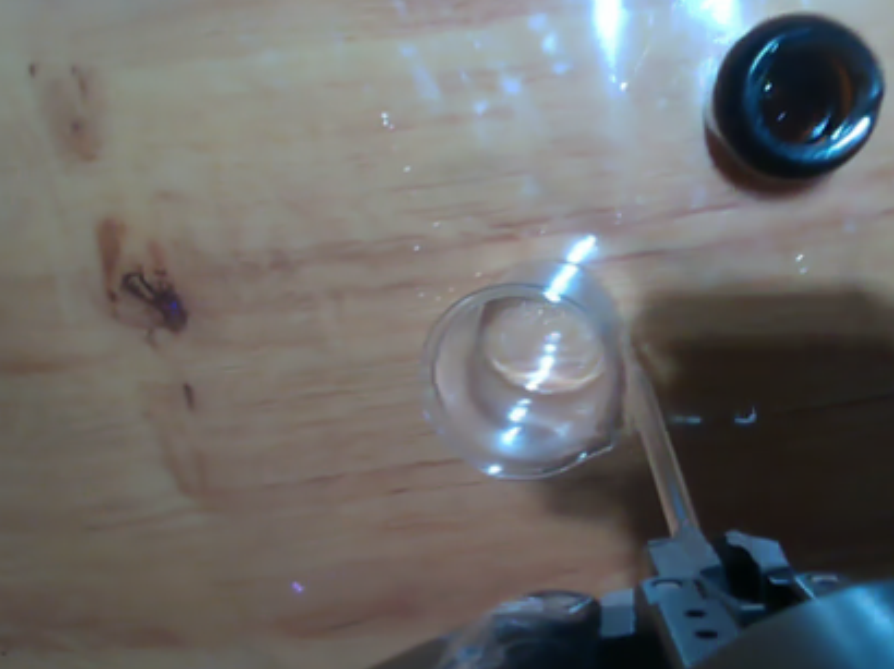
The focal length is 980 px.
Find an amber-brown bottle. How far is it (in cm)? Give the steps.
Pixel: (799, 81)
Opposite edges: (776, 178), (817, 15)
Apparent span = sqrt((817 - 776)^2 + (178 - 15)^2) = 168 px
Actual span ≈ 5.1 cm
Depth = focal length * actual span / apparent span = 980 * 5.1 / 168 = 29.8 cm
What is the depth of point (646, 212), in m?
0.417
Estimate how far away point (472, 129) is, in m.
0.417
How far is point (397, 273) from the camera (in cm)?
43.4
